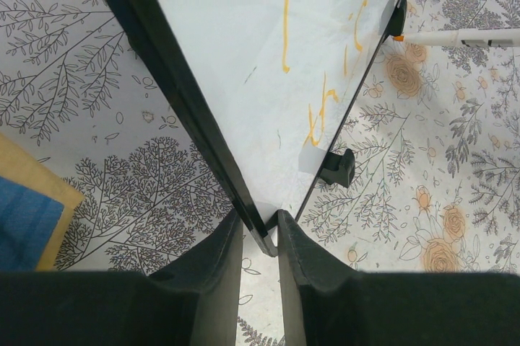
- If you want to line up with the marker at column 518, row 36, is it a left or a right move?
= right
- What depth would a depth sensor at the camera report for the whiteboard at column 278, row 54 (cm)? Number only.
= 8.9
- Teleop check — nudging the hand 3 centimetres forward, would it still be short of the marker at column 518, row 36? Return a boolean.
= true
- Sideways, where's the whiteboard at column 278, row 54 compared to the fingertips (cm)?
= right by 0.6
